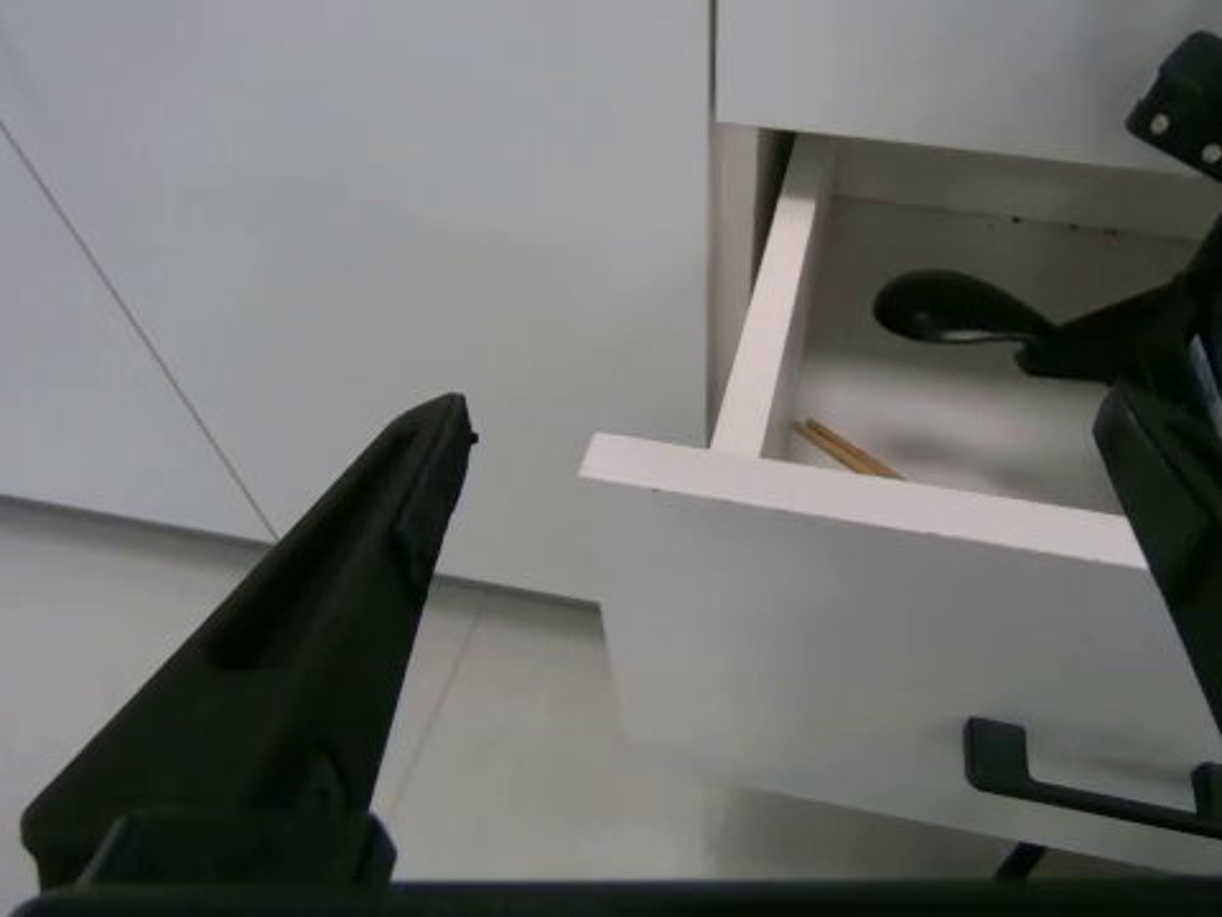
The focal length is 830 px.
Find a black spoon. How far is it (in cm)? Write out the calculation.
Position in the image: (940, 306)
Opposite edges: (964, 276), (964, 342)
Size in the image = 342 - 276 = 66 px
True size ≈ 2.8 cm
Distance = focal length × true size / size in the image = 830 × 2.8 / 66 = 35.2 cm
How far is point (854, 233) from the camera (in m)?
0.56
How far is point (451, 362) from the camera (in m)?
0.47
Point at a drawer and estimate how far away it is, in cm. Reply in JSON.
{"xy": [843, 610], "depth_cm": 24.1}
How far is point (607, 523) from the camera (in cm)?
23.1
